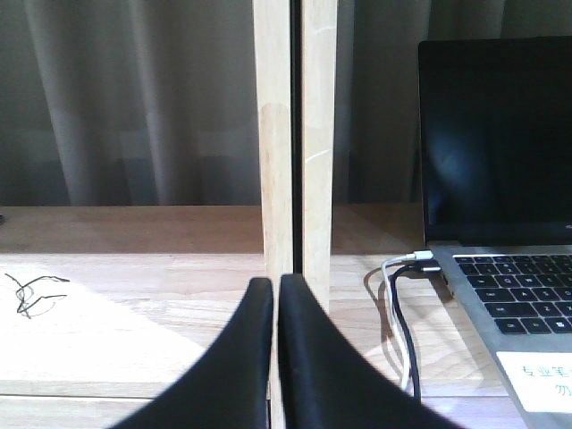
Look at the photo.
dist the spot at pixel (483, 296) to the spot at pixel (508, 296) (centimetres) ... 2.1
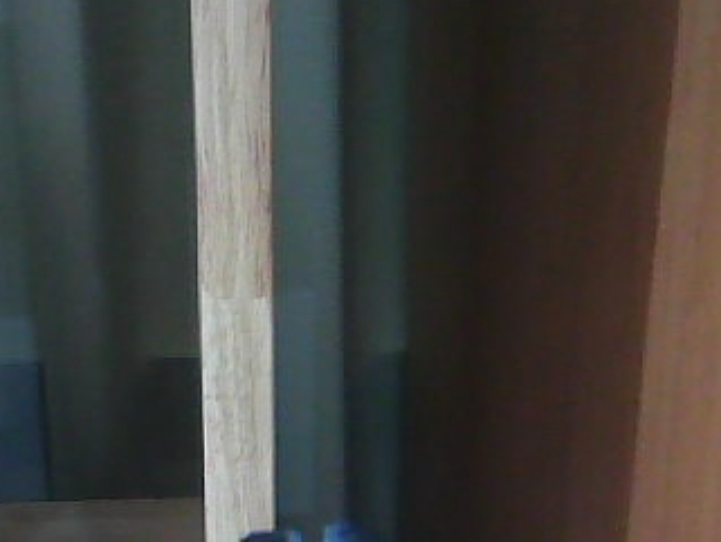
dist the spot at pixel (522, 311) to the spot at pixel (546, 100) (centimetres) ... 9.7
